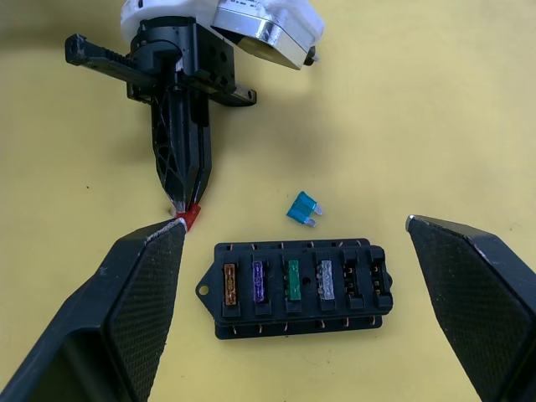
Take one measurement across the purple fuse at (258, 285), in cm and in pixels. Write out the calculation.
Physical span ≈ 1.9 cm
Endpoints: (257, 261), (259, 302)
Span in pixels = √((259 − 257)² + (302 − 261)²) = 41 px
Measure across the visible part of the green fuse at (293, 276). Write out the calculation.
Physical span ≈ 1.9 cm
Endpoints: (292, 259), (295, 300)
Span in pixels = √((295 − 292)² + (300 − 259)²) = 41 px
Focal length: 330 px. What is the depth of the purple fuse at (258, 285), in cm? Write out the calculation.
Distance from the camera = focal length × physical span / span in pixels = 330 × 1.9 / 41 = 15.3 cm
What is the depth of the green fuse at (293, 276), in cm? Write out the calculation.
Distance from the camera = focal length × physical span / span in pixels = 330 × 1.9 / 41 = 15.3 cm
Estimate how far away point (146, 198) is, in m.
0.199
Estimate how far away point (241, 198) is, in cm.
20.9
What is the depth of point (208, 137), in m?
0.201
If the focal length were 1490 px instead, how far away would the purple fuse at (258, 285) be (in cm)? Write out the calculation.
Distance from the camera = focal length × physical span / span in pixels = 1490 × 1.9 / 41 = 69.0 cm
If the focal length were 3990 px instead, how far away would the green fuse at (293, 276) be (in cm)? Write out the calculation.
Distance from the camera = focal length × physical span / span in pixels = 3990 × 1.9 / 41 = 184.9 cm
